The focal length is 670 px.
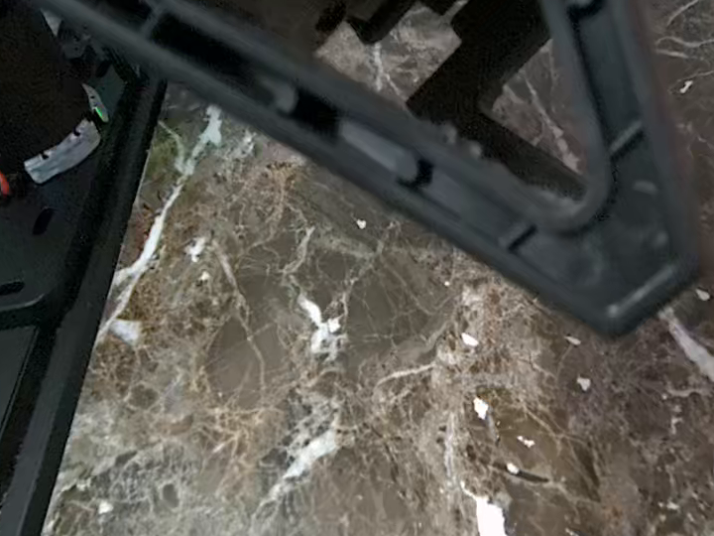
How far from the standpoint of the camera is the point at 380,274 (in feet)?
0.826

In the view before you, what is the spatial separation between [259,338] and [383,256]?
0.177 ft

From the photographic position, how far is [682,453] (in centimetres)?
17.8

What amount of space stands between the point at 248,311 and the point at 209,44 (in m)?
0.179

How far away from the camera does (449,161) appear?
0.076 meters

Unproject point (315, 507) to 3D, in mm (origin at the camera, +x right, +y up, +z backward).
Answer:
(-11, -66, -196)

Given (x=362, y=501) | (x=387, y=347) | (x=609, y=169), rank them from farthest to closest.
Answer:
(x=387, y=347) > (x=362, y=501) > (x=609, y=169)

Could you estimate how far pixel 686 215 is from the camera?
6.6 cm

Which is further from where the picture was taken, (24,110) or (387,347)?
(24,110)

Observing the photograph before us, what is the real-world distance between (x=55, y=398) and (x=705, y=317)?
0.737 feet

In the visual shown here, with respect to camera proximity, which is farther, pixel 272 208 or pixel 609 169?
pixel 272 208

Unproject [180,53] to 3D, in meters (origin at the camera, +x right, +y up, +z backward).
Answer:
(-0.019, 0.022, -0.082)

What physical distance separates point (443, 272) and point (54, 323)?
14.9 cm

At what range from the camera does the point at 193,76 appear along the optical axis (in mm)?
82

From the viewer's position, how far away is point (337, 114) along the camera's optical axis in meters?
0.080

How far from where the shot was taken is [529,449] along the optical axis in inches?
7.51

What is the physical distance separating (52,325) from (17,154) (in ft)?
0.252

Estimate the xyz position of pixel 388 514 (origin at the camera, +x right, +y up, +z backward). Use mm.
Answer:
(10, -67, -189)

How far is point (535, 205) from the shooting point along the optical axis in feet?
0.240

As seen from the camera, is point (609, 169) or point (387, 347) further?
point (387, 347)

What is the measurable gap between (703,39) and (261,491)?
277 mm

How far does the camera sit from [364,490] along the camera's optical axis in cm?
19.5

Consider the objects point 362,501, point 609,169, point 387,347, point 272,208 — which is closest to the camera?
point 609,169
